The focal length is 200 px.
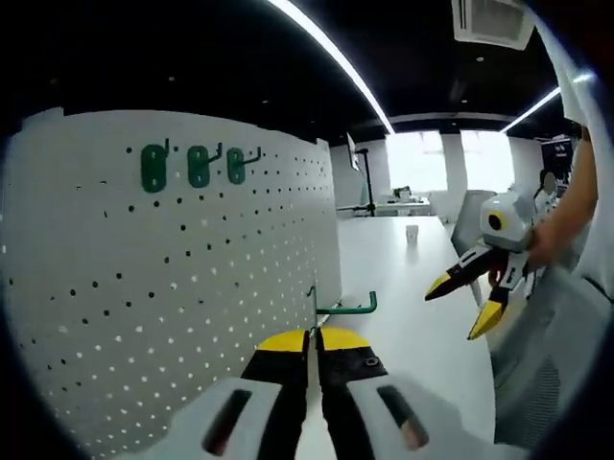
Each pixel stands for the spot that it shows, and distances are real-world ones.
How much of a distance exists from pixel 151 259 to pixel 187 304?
5.9cm

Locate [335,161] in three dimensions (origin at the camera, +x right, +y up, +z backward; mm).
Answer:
(710, 1997, -5292)

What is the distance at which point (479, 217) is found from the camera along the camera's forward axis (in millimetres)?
715

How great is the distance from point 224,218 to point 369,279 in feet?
1.67

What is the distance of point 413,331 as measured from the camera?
0.33 metres

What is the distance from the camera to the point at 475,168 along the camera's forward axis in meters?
3.85

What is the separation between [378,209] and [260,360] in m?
3.57

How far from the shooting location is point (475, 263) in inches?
8.32

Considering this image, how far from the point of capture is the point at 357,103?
3429 millimetres

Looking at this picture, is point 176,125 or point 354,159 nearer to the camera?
point 176,125

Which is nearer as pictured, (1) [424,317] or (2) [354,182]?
(1) [424,317]

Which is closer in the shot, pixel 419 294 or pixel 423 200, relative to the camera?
pixel 419 294

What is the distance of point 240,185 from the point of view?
22.9 cm

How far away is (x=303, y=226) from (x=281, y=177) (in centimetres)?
9.6

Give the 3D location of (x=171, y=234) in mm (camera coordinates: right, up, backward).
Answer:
(-128, 0, -157)

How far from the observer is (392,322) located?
1.238 ft

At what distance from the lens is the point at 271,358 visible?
7.0 cm

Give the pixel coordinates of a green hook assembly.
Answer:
(342,310)
